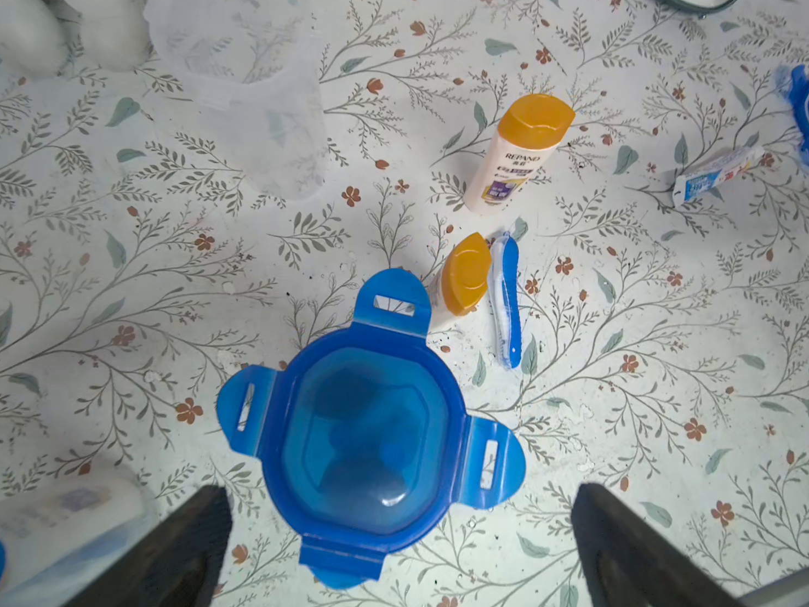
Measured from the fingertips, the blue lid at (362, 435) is 5.6 cm away.
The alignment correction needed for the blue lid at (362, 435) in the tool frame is 2.0 cm to the left and 2.5 cm down.
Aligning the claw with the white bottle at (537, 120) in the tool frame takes 7.6 cm to the right and 7.7 cm up.
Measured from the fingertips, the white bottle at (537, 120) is 21.1 cm away.
